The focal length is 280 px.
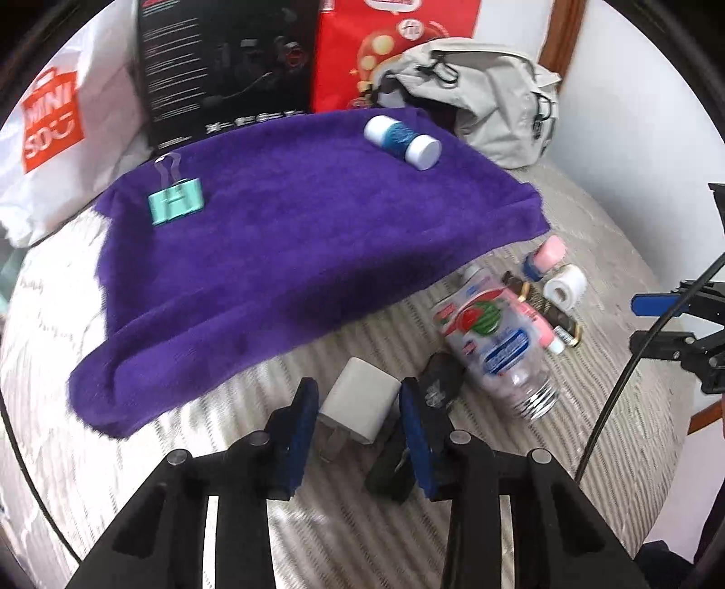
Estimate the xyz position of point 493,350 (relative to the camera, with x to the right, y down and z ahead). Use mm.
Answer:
(64, 17, 121)

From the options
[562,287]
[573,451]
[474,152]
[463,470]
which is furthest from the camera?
[474,152]

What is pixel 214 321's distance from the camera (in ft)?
0.349

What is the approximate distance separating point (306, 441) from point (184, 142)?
359 mm

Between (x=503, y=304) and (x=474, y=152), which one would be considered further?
(x=474, y=152)

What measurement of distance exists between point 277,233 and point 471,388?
0.157 meters

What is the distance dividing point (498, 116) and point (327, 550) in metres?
0.429

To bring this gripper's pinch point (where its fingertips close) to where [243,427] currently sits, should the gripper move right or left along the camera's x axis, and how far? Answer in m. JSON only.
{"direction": "left", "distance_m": 0.056}

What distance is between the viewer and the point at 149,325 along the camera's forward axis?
0.103m

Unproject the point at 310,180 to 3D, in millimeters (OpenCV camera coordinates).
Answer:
(-41, -115, 217)

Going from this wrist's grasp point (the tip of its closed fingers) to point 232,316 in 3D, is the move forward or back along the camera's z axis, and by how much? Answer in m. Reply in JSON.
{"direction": "back", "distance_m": 0.022}

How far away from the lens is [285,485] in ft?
0.203

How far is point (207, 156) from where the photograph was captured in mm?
200

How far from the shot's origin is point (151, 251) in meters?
0.156

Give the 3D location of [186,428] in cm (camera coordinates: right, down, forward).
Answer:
(-8.8, 5.8, 11.4)

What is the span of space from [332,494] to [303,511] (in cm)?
1.6

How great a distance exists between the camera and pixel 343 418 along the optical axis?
102 mm

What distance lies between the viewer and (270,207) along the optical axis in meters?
0.193

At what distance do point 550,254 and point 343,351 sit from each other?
0.168m

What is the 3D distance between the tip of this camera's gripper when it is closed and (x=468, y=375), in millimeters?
65

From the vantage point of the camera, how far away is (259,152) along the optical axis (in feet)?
0.739

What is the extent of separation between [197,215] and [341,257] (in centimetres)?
12.2

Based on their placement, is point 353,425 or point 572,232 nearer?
point 353,425

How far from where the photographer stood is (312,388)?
0.359 feet

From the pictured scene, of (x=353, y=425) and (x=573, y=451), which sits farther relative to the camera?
(x=573, y=451)

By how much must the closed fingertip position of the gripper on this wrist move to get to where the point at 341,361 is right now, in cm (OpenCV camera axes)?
(-0.8, -1.0, 1.3)

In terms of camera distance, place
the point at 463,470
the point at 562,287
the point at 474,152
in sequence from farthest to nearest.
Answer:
the point at 474,152 > the point at 562,287 > the point at 463,470
